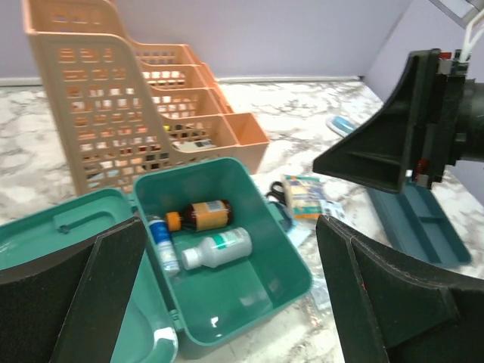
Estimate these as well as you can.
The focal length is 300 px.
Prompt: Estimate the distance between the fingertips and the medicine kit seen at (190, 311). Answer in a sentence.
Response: The distance from the fingertips to the medicine kit seen at (190, 311) is 30.4 centimetres.

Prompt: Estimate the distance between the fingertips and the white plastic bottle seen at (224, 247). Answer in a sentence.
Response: The distance from the fingertips to the white plastic bottle seen at (224, 247) is 28.5 centimetres.

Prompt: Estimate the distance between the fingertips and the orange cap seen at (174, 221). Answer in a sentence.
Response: The distance from the fingertips to the orange cap seen at (174, 221) is 31.0 centimetres.

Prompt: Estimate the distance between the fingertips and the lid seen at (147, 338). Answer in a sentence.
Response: The distance from the fingertips to the lid seen at (147, 338) is 21.0 centimetres.

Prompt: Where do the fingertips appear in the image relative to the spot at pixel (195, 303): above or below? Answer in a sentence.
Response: In the image, the fingertips are above the spot at pixel (195, 303).

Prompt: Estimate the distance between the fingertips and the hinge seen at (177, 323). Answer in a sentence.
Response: The distance from the fingertips to the hinge seen at (177, 323) is 17.8 centimetres.

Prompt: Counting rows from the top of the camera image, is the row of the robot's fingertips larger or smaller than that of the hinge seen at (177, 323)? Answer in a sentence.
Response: The row number is smaller for the robot's fingertips.

